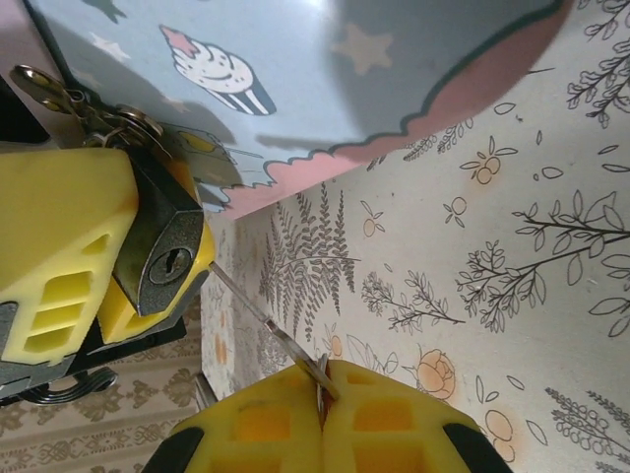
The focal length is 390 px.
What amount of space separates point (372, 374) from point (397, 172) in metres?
0.087

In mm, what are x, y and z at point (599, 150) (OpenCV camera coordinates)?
(61, -19, 83)

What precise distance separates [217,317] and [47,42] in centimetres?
44.5

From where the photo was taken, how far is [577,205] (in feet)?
0.286

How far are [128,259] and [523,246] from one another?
99 millimetres

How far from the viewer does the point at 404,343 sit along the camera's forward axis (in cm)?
14.5

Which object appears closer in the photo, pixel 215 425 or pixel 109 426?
pixel 215 425

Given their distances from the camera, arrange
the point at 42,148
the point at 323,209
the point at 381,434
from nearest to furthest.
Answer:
the point at 381,434 < the point at 42,148 < the point at 323,209

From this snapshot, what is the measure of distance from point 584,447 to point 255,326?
0.272 m

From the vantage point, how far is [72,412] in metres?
0.610

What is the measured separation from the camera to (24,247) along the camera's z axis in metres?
0.079

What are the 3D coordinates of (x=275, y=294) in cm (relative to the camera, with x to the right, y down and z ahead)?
(-3.1, 4.3, 28.3)

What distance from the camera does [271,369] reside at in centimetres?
29.3

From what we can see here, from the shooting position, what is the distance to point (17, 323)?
0.087 meters

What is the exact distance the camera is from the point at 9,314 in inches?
3.26

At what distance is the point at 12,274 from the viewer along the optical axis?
77 mm

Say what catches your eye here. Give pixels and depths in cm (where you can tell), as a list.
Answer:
- thin silvery key (260, 317)
- small dark padlock (163, 258): 8.9 cm
- blue tin (325, 70)

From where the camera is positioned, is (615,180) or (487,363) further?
(487,363)
